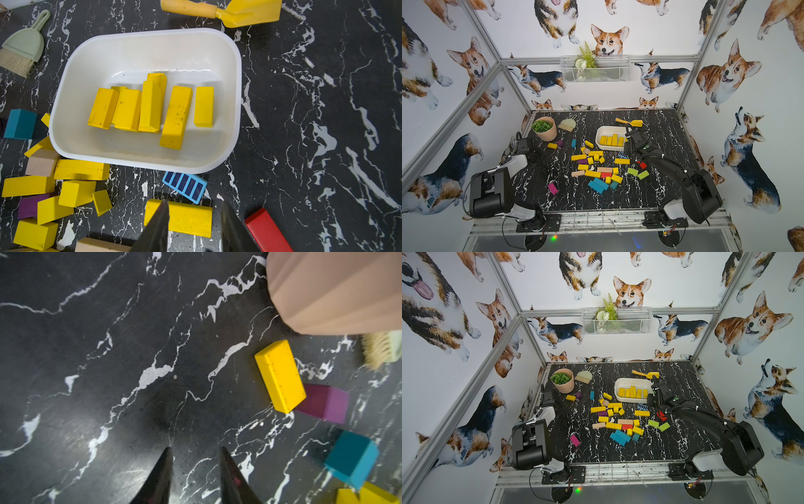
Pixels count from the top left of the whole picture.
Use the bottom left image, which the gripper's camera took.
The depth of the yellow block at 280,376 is 0.129 meters.
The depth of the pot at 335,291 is 0.086 meters.
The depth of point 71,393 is 0.094 meters.
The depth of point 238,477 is 0.068 meters.
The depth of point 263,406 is 0.141 meters.
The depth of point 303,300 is 0.106 meters.
